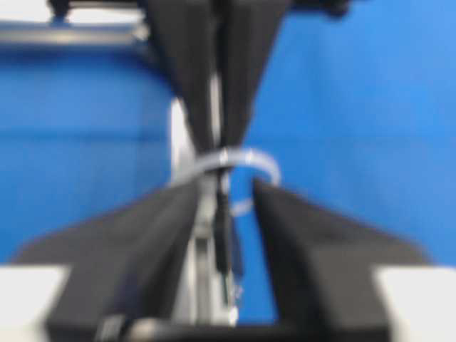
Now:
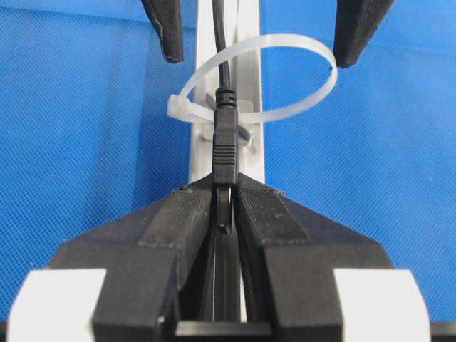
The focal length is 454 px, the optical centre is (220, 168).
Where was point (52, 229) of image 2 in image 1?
hidden
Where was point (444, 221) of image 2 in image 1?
hidden
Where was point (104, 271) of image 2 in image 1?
on the gripper
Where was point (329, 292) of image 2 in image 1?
on the gripper
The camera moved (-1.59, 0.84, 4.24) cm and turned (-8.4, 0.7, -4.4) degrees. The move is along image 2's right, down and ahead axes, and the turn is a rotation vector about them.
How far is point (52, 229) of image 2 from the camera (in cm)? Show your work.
In image 1: hidden, so can't triangulate
Depth by eye ~ 18.0 cm
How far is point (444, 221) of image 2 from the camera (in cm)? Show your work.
In image 1: hidden, so can't triangulate
Depth by eye ~ 20.6 cm
